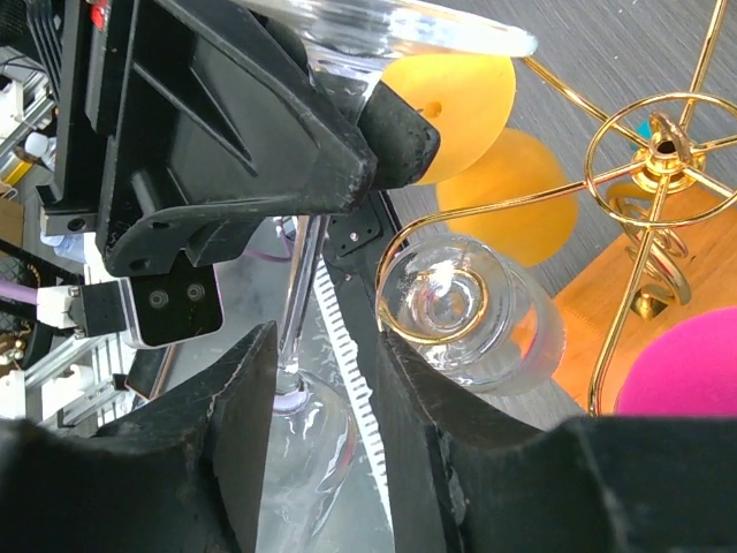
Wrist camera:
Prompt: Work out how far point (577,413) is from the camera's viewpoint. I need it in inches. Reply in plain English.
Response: The distance between the lens and point (577,413) is 18.9 in.

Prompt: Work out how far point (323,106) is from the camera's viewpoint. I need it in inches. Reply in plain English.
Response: The distance between the lens and point (323,106) is 4.1 in.

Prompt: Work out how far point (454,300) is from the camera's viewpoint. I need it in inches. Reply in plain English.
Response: The distance between the lens and point (454,300) is 7.8 in.

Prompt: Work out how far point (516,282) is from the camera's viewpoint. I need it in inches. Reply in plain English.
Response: The distance between the lens and point (516,282) is 7.7 in.

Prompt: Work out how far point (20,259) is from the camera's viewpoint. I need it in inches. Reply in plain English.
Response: The distance between the lens and point (20,259) is 48.9 in.

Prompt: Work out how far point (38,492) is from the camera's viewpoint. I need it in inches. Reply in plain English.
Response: The distance between the lens and point (38,492) is 1.4 in.

